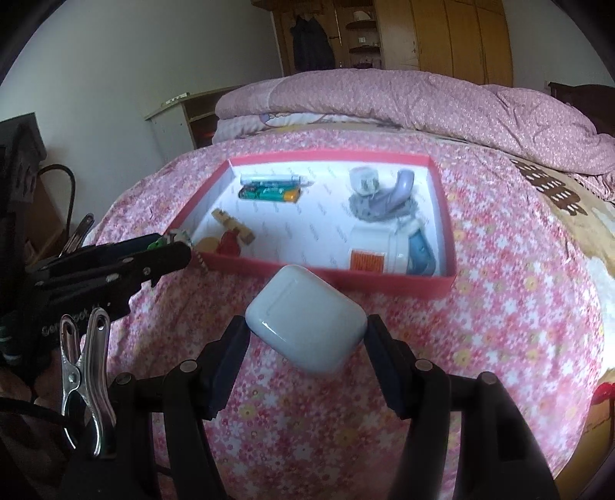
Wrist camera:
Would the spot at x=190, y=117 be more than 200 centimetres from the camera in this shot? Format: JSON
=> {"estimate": false}
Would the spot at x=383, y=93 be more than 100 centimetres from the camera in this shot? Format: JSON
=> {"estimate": false}
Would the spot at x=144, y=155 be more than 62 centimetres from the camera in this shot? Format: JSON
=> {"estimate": true}
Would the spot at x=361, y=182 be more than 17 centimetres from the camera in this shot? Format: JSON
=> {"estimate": true}
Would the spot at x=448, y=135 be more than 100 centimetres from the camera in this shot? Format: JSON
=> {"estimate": false}
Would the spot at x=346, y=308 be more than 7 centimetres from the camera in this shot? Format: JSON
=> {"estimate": true}
